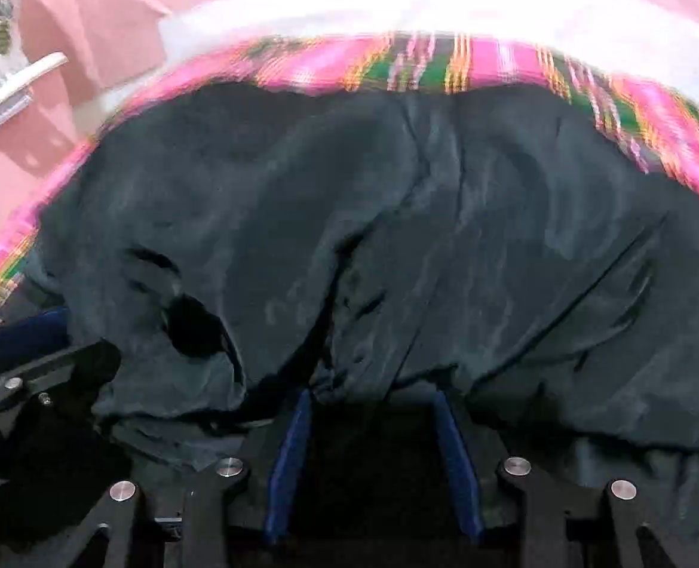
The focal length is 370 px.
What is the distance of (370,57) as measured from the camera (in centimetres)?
48.3

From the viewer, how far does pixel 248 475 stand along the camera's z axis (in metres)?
0.072

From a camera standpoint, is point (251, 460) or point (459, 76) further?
point (459, 76)

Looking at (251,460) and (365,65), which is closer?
(251,460)

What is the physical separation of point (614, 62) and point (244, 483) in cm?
78.1

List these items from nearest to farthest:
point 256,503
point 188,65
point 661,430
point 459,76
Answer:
1. point 256,503
2. point 661,430
3. point 459,76
4. point 188,65

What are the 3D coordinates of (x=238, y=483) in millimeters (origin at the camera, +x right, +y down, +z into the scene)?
(-25, 42, 68)

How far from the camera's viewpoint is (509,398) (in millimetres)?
114

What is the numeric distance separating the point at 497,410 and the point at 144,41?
1.111 m

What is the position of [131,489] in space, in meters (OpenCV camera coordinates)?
(-0.050, 0.044, 0.062)

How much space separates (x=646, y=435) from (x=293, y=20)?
2.735ft

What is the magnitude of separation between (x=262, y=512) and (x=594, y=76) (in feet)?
2.331

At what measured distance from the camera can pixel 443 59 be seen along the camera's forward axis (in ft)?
1.525

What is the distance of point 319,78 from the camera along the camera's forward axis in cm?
44.0

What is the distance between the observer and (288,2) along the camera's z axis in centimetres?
58.8

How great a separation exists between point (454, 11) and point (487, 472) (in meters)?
0.719

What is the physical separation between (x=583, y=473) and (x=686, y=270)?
107mm

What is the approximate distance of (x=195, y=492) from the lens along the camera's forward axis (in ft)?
0.210

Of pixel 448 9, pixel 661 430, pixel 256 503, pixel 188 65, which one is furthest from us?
pixel 188 65

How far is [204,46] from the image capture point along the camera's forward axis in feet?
2.314

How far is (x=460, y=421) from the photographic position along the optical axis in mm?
91

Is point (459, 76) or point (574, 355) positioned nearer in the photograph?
point (574, 355)

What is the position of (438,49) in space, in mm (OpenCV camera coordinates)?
(136, -381, 495)
